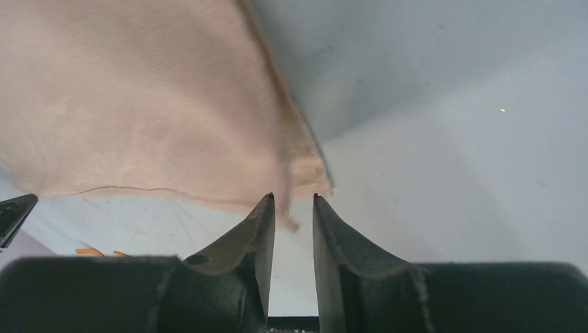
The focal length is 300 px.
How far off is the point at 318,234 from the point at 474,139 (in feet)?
0.263

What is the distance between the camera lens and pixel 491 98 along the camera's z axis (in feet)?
0.382

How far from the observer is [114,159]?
0.273m

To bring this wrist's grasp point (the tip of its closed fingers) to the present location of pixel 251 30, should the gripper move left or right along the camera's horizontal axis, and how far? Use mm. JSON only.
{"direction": "left", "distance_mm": 19}

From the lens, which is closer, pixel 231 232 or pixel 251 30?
pixel 231 232

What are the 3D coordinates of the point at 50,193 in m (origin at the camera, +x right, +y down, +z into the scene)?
(-0.355, 0.038, 0.427)

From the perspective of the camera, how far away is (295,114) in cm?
15.7

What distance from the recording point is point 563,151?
11.8 cm

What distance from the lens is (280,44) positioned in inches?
5.42

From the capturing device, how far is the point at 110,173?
0.296m

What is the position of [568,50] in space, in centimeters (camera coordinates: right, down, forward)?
(9.0, -3.8, 9.8)

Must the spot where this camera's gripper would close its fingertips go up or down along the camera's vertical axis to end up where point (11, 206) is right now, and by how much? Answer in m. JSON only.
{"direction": "down", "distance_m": 0.040}

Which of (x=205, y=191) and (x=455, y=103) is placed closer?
(x=455, y=103)

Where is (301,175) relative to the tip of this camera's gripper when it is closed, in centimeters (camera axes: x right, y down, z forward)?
(0.5, -1.2, 3.6)

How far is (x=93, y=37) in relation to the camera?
7.09 inches

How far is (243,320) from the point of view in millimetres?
64

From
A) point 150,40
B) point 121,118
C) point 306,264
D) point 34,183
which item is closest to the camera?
point 150,40

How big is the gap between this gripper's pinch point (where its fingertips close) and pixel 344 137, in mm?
43

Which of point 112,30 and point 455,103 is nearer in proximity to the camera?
point 455,103

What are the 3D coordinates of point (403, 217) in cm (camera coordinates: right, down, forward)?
(6.3, 3.0, 17.8)

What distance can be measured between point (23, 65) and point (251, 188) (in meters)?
0.206

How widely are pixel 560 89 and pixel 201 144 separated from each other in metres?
0.189

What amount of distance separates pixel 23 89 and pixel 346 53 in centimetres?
29.2

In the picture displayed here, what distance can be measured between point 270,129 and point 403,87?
0.247 feet

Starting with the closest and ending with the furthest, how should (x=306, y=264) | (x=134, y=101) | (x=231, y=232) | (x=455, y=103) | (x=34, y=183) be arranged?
(x=231, y=232)
(x=455, y=103)
(x=134, y=101)
(x=306, y=264)
(x=34, y=183)

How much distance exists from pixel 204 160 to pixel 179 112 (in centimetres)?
4.0

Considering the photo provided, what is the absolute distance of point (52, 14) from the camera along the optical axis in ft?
0.594
